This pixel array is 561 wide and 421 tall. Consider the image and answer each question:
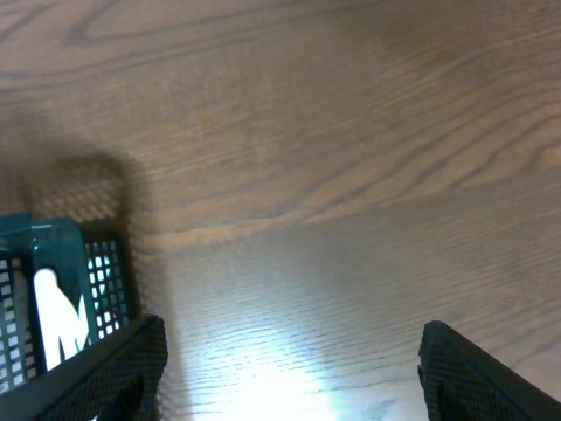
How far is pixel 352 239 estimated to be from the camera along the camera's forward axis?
0.36 m

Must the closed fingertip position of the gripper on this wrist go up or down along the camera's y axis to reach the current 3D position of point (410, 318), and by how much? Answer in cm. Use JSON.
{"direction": "down", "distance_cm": 6.7}

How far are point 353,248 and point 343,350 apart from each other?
0.10 meters

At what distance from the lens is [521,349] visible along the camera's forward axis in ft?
1.11

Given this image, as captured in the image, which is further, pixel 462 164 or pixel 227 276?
pixel 227 276

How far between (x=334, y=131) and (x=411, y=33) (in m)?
0.12

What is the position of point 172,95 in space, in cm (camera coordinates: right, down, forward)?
(-11.0, -11.7, 38.7)

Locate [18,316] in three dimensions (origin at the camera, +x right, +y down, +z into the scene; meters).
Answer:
(-0.260, 0.105, 0.379)

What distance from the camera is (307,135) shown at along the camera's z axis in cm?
36.7

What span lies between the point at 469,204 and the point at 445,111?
8.9cm

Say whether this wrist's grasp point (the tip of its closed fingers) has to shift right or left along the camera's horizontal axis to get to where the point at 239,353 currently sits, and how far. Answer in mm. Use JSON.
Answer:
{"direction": "left", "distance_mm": 43}

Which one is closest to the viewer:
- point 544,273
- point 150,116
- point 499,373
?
point 499,373

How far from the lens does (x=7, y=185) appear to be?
414 millimetres

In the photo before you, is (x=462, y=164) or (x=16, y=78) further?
(x=16, y=78)

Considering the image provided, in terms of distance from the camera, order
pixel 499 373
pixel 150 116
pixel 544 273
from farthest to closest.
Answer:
pixel 150 116
pixel 544 273
pixel 499 373

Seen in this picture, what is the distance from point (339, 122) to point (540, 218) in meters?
0.20

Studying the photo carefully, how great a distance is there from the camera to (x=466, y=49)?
13.60 inches

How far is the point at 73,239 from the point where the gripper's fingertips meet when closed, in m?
0.27

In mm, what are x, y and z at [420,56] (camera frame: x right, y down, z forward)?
(132, -145, 352)

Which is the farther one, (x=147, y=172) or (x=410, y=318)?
(x=147, y=172)

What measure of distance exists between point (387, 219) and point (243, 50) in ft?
0.71

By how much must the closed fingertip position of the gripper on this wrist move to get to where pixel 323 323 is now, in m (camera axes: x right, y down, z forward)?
(0.039, 0.074, 0.269)

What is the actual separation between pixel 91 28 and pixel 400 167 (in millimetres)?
350

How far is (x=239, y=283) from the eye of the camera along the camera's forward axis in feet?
1.23

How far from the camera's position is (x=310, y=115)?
0.37m

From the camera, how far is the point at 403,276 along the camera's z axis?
1.158 ft

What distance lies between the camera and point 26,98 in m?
0.41
